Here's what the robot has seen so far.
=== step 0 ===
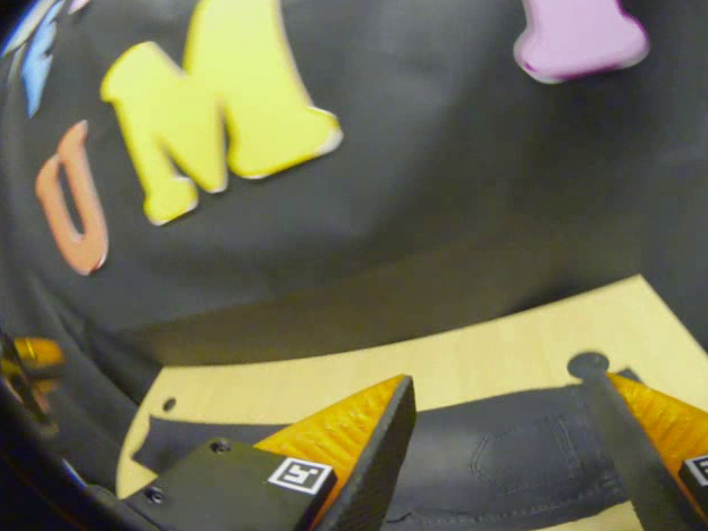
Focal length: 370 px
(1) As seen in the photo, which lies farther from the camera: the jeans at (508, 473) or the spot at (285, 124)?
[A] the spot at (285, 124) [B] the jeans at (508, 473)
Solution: A
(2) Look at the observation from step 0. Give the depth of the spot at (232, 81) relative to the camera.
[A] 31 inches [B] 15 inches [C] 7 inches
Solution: B
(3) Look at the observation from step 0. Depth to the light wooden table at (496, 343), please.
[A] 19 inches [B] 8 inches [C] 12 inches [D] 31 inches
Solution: A
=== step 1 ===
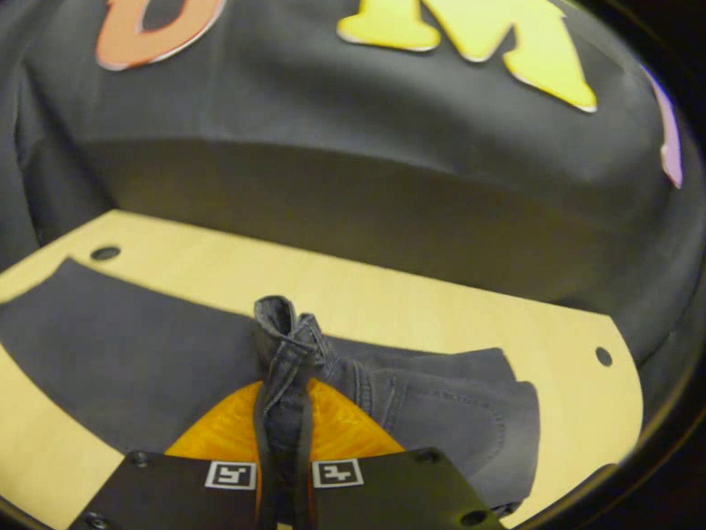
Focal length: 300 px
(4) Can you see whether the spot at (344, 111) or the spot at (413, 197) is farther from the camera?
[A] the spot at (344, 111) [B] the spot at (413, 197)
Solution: B
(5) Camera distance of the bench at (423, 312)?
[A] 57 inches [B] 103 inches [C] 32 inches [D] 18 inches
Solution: D
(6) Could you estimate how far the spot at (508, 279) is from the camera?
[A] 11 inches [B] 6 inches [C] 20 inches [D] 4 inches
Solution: C
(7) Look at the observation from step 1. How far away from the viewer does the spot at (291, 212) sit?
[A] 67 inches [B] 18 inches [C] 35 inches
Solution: B
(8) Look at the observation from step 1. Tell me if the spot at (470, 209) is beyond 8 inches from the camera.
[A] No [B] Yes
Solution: B
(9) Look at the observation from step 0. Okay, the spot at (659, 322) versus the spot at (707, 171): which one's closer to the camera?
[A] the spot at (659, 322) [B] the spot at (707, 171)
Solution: B
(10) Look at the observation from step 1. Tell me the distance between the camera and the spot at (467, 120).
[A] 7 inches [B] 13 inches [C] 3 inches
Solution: B
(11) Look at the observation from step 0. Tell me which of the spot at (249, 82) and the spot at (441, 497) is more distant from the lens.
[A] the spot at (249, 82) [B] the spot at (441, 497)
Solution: A
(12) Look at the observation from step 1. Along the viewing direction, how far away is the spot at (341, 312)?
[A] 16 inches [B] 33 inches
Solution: A
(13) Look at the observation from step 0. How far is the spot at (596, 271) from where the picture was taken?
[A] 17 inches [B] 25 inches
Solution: A
